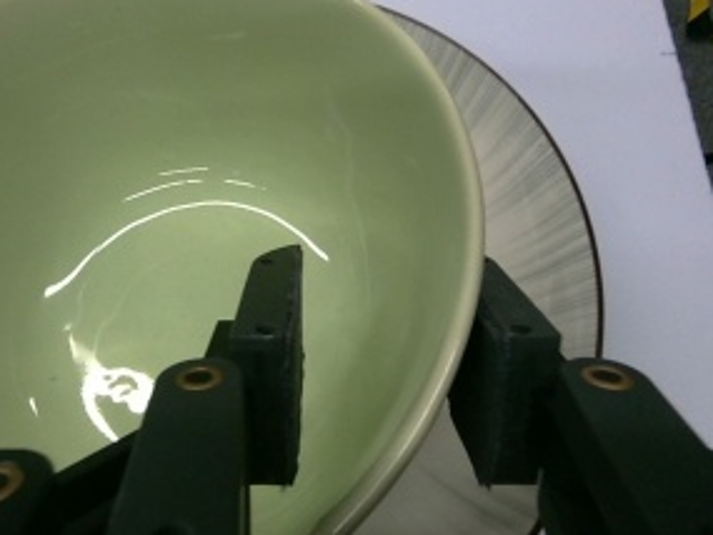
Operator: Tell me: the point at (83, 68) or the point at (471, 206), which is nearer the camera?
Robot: The point at (471, 206).
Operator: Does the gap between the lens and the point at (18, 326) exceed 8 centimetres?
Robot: Yes.
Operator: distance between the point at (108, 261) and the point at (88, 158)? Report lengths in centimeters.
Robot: Around 2.6 centimetres.
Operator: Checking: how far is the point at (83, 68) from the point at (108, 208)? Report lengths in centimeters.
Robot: Around 3.5 centimetres.
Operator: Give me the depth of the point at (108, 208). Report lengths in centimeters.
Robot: Around 13.4 centimetres.
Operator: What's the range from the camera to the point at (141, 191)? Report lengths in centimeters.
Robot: Around 13.6 centimetres.
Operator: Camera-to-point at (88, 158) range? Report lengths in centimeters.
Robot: Around 12.7 centimetres.
